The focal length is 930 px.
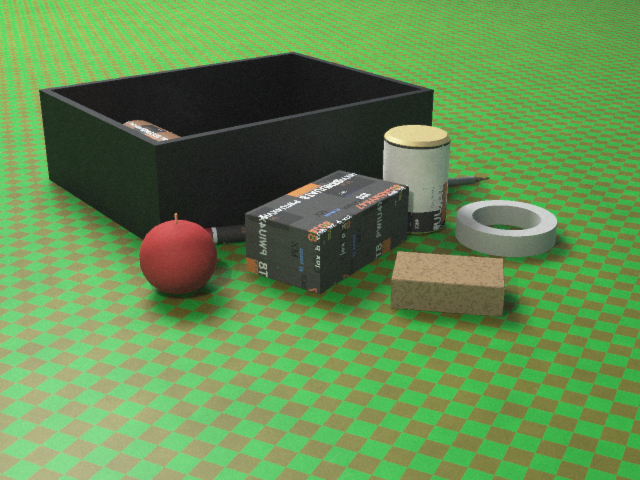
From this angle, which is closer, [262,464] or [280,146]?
[262,464]

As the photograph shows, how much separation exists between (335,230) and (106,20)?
1634mm

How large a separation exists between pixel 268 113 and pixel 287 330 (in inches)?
24.34

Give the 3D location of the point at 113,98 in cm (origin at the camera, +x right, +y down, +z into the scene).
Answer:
(-27.3, -18.7, 122.6)

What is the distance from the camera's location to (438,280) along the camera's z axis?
86.5 centimetres

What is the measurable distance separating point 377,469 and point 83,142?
615mm

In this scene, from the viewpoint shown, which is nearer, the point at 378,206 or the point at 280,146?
the point at 378,206

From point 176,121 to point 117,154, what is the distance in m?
0.277

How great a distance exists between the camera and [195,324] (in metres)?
0.848

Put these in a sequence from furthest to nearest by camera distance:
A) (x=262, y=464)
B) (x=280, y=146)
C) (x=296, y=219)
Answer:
(x=280, y=146) > (x=296, y=219) > (x=262, y=464)

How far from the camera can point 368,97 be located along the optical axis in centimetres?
126.9

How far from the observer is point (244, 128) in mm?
1015

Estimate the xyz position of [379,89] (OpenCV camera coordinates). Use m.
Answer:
(0.080, -0.203, 1.247)

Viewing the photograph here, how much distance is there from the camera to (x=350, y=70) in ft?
4.219

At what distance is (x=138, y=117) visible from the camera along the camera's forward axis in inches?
49.51

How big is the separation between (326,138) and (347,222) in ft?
0.670

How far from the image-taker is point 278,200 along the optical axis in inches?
37.94

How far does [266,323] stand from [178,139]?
24.1 cm

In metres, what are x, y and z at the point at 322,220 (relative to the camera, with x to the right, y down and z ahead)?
(0.002, -0.019, 0.912)

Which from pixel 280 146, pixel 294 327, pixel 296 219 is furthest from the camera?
pixel 280 146

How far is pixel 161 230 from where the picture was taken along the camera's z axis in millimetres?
881

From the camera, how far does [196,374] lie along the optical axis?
2.518 feet

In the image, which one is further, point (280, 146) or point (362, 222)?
point (280, 146)
